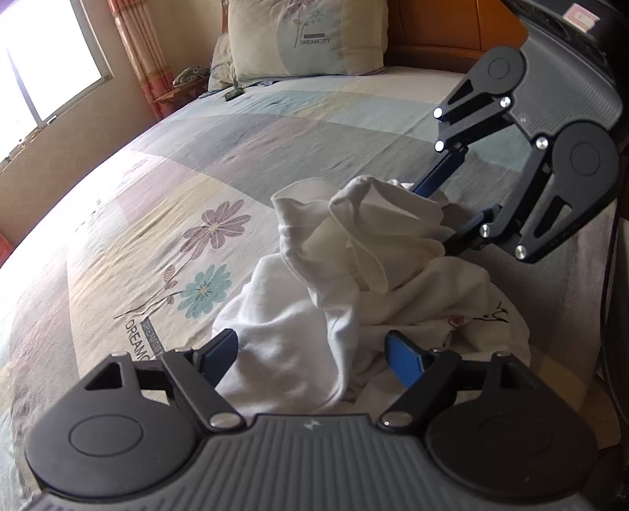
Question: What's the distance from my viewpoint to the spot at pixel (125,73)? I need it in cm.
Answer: 156.7 centimeters

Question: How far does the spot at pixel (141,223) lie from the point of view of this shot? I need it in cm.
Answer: 46.0 centimeters

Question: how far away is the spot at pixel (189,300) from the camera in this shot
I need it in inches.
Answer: 12.1 inches

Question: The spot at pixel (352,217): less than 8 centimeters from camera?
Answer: no

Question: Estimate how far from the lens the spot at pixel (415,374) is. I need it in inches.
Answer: 4.2 inches

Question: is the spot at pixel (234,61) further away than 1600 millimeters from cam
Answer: no

